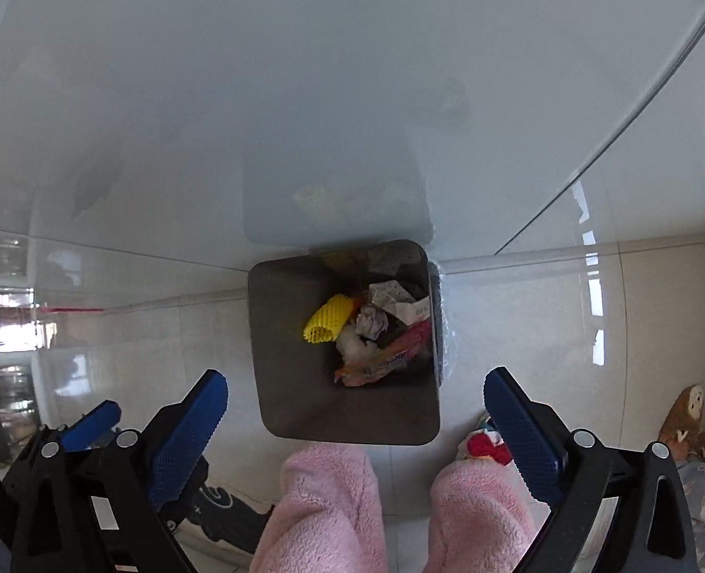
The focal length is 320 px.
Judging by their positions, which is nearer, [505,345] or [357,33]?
[357,33]

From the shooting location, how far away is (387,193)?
7.37 inches

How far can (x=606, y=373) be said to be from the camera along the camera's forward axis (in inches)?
20.25

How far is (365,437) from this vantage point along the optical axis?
0.969 feet

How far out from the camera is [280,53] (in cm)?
6.5

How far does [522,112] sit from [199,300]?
0.86 m

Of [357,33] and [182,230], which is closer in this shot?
[357,33]

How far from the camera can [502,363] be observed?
1.920ft

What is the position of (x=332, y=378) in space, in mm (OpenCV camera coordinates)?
(-29, 135, 453)

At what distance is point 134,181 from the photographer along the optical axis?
0.12 metres

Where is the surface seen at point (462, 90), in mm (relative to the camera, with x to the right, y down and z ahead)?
(36, -65, 86)

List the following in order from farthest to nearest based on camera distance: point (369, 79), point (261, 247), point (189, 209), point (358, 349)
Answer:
point (358, 349) → point (261, 247) → point (189, 209) → point (369, 79)

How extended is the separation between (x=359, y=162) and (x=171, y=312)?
2.889 ft

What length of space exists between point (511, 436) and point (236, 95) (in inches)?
5.33

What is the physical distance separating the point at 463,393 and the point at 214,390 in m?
0.61

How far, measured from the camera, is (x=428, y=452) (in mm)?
623

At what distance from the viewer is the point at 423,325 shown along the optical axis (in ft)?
1.34

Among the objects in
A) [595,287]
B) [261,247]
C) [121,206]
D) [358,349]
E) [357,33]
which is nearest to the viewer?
[357,33]

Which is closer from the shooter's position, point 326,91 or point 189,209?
point 326,91

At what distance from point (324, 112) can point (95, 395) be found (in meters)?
1.42

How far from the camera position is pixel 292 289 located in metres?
0.39

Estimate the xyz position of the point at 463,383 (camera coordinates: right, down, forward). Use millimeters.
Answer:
(228, 200, 607)

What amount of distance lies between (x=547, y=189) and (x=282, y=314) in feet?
1.01
